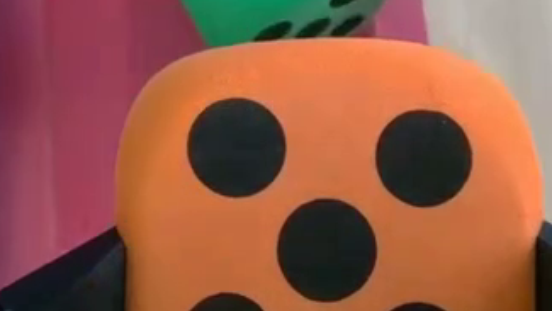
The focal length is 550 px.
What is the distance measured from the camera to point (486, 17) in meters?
0.261

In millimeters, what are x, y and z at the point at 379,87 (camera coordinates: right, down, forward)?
(18, -12, 97)

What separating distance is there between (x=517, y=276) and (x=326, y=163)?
37 millimetres

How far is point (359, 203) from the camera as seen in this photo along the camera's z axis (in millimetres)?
94

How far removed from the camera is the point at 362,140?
9.6cm

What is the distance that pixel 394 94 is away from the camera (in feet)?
0.318

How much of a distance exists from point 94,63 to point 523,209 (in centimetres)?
23.3

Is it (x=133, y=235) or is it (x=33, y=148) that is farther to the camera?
(x=33, y=148)

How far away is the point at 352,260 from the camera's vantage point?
9.3cm

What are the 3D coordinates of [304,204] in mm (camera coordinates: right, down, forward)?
(5, 8, 94)

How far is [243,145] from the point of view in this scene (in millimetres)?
95

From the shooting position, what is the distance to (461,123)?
9.6cm

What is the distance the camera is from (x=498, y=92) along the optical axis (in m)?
0.100

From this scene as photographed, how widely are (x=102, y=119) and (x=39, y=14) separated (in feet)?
0.210

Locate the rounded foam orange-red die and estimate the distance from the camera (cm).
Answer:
(330,299), 9.2 cm

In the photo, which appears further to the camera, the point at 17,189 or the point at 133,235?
the point at 17,189

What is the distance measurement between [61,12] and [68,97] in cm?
4.4

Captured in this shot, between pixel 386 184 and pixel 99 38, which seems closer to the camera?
pixel 386 184
